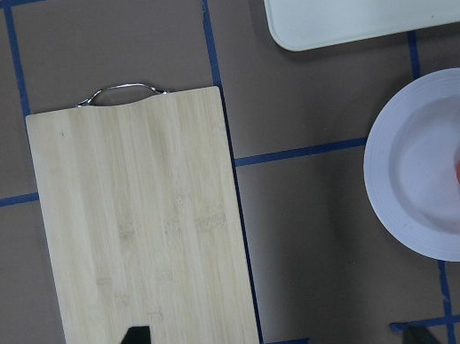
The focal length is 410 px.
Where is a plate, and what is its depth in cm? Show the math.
Pixel: (450, 111)
Opposite edges: (443, 70), (443, 260)
Span in the image = 260 - 70 = 190 px
True span ≈ 22.0 cm
Depth = focal length · true span / span in the image = 410 · 22.0 / 190 = 47.5 cm
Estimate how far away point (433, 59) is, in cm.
49.9
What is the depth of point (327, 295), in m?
0.519
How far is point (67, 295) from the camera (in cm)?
51.8
